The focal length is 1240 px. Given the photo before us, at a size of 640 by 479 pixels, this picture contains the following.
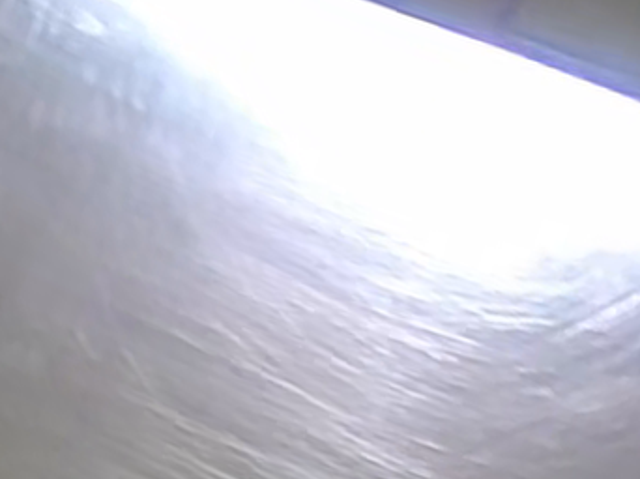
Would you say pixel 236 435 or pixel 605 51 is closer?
pixel 236 435

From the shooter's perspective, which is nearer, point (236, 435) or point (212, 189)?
point (236, 435)

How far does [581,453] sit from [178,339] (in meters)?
0.184

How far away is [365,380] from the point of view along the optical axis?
56.3 cm

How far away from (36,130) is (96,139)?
30 mm

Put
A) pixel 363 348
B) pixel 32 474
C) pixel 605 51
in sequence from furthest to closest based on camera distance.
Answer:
pixel 605 51, pixel 363 348, pixel 32 474

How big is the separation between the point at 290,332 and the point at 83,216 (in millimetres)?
116

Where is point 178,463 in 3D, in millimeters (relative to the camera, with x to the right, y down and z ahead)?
(-60, 94, 529)

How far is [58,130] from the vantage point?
0.617 meters

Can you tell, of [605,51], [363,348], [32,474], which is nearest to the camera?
[32,474]

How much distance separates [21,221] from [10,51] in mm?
106

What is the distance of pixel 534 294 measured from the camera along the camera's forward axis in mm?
600

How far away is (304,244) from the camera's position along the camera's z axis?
0.595 metres

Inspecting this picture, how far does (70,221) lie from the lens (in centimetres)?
58.7

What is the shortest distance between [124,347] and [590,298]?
0.725 ft

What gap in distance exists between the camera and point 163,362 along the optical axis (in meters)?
0.552

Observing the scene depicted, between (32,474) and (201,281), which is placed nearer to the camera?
(32,474)

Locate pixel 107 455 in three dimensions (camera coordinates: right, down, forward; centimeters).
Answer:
(-9.0, 9.1, 52.6)

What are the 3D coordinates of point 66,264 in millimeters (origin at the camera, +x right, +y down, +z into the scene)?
(-118, 12, 572)

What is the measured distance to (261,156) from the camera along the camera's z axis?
2.066 ft

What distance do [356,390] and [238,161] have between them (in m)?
0.135

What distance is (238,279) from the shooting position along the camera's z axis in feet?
1.898

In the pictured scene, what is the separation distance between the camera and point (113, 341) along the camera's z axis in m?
0.554
